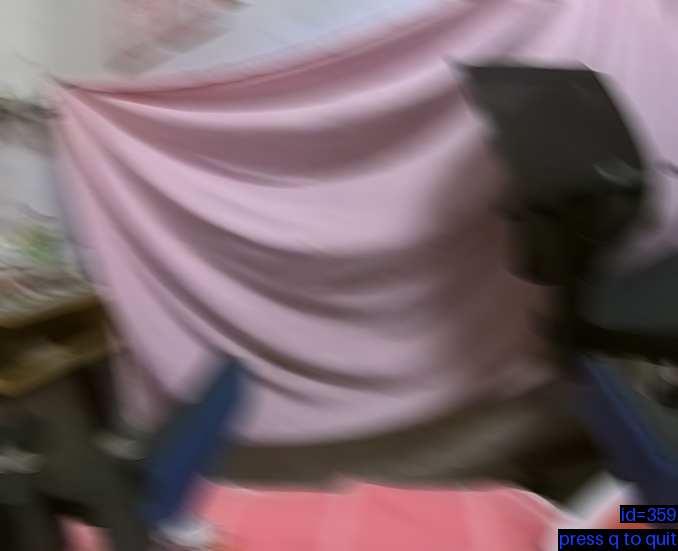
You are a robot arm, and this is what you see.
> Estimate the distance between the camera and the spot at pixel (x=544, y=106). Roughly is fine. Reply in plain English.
Maybe 724 mm.
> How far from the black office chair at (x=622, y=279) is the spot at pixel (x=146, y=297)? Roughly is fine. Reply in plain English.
They're about 1127 mm apart.
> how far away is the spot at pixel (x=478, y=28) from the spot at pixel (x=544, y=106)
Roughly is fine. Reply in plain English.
330 mm or so.
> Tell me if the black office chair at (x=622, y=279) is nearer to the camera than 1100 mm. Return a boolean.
True
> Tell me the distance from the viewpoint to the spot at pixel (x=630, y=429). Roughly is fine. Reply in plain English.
I'd say 72 mm.
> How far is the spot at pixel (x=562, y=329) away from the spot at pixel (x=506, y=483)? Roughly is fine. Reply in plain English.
roughly 614 mm
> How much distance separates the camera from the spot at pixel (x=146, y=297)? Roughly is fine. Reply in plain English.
Depth: 1069 mm.
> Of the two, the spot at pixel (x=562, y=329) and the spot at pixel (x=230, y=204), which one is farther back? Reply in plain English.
It's the spot at pixel (x=230, y=204).
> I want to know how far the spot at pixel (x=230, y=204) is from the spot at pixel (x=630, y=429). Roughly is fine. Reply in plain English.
About 1025 mm apart.
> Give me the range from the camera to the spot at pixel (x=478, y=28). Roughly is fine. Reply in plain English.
The camera is 882 mm from the spot at pixel (x=478, y=28).
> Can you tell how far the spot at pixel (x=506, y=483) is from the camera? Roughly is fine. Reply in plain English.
That's 936 mm.
